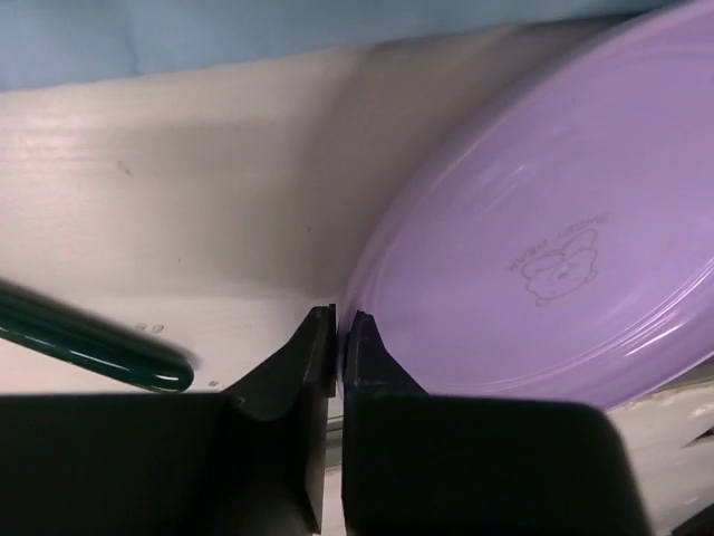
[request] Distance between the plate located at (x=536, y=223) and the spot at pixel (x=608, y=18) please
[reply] 6.3 cm
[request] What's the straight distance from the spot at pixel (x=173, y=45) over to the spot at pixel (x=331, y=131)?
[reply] 4.1 cm
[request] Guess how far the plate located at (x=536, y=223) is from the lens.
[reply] 15.1 cm
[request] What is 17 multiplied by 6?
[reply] 17 multiplied by 6 is 102.
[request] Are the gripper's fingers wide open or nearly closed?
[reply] They are nearly closed, with their tips close together at the rim of the dish.
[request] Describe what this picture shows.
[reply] A dark two-fingered gripper is at the rim of a shiny purple dish with a small animal drawing on it, with a dark green rod-like object to the left and light blue material along the top.
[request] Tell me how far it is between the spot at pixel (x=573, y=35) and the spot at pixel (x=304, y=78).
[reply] 7.0 cm
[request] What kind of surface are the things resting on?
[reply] They are on a pale, off-white surface with a few small marks on it.
